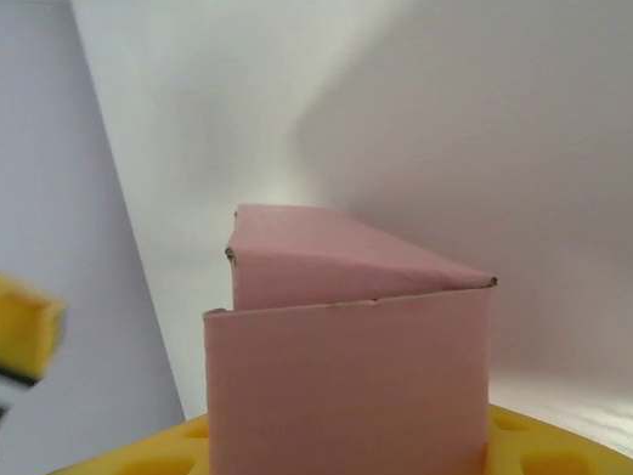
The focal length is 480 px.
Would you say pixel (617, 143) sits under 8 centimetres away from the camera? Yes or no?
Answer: no
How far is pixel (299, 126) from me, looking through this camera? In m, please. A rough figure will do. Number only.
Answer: 0.23
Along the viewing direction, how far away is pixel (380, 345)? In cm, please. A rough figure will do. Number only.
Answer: 6
